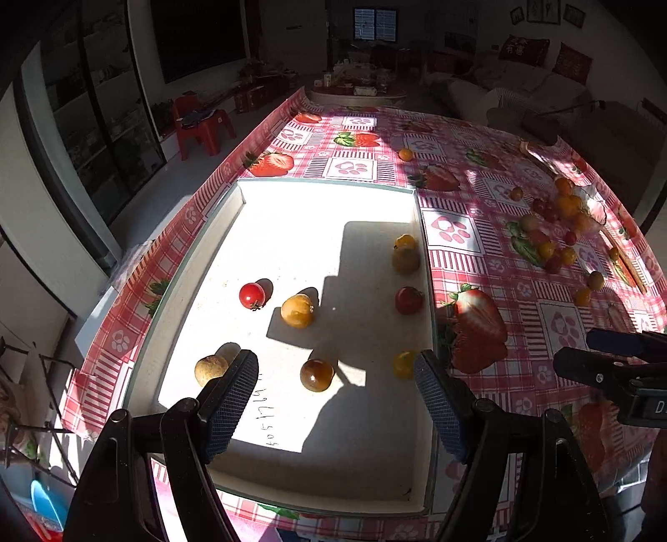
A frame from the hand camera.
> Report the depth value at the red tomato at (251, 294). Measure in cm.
It's about 19.5 centimetres away.
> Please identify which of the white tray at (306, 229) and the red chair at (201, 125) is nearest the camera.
The white tray, it seems.
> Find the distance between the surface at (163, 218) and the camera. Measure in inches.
It's 47.7 inches away.
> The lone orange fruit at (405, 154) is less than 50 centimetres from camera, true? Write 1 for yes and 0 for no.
1
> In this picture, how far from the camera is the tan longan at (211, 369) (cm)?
Roughly 15.2 centimetres from the viewpoint.
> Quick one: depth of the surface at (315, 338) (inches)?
Close to 7.6 inches.
